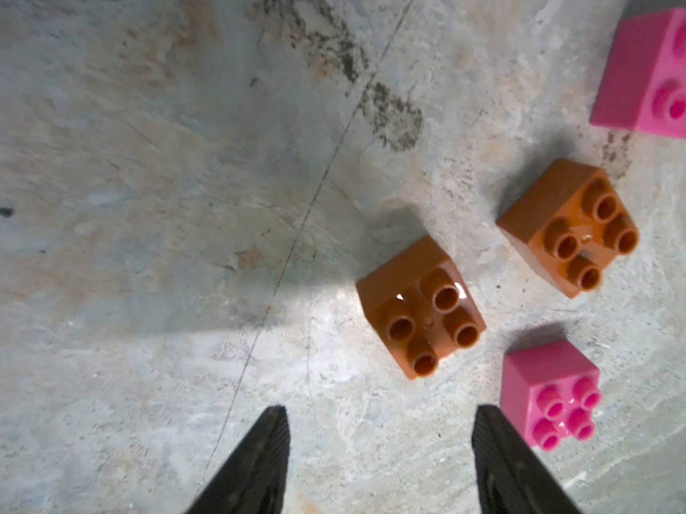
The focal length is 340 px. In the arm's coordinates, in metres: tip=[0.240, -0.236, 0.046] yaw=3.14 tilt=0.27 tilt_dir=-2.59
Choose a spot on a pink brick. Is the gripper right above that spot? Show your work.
Pink brick: pixel (681, 53)
Where the gripper would land: (356, 336)
Gap right in the picture ≈ 0.094 m
Gap up in the picture ≈ 0.090 m
Picture right, in the arm's axes = (cos(yaw), sin(yaw)) = (cos(3.14), sin(3.14)) = (-1.000, 0.002)
Picture up, in the arm's axes = (-sin(yaw), cos(yaw)) = (-0.002, -1.000)
Move = gap right · picture right + gap up · picture up = 0.094 · (-1.000, 0.002) + 0.090 · (-0.002, -1.000) = (-0.094, -0.090) m
Target = tip + move = (0.240, -0.236) + (-0.094, -0.090) = (0.146, -0.326) m
Length of the move = √((-0.094)² + (-0.090)²) = 0.130 m
Lined up (within 0.02 m)? 0.130 ≥ 0.02, so no
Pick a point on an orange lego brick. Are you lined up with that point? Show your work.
Orange lego brick: pixel (417, 301)
Where the gripper would land: (356, 336)
Gap right in the picture ≈ 0.018 m
Gap up in the picture ≈ 0.021 m
Picture right, in the arm's axes = (cos(yaw), sin(yaw)) = (cos(3.14), sin(3.14)) = (-1.000, 0.002)
Picture up, in the arm's axes = (-sin(yaw), cos(yaw)) = (-0.002, -1.000)
Move = gap right · picture right + gap up · picture up = 0.018 · (-1.000, 0.002) + 0.021 · (-0.002, -1.000) = (-0.018, -0.021) m
Target = tip + move = (0.240, -0.236) + (-0.018, -0.021) = (0.222, -0.257) m
Length of the move = √((-0.018)² + (-0.021)²) = 0.028 m
Lined up (within 0.02 m)? 0.028 ≥ 0.02, so no
